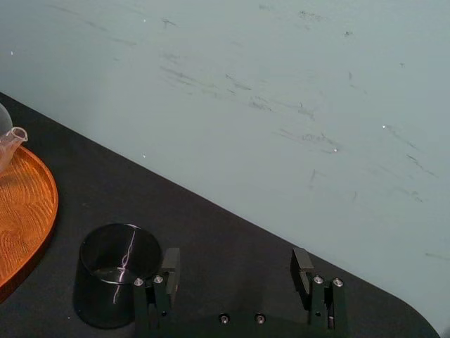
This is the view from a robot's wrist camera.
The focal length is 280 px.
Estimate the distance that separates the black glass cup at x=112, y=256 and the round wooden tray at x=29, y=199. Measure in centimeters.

Around 12.7cm.

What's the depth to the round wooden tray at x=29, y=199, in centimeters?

30.7cm or so.

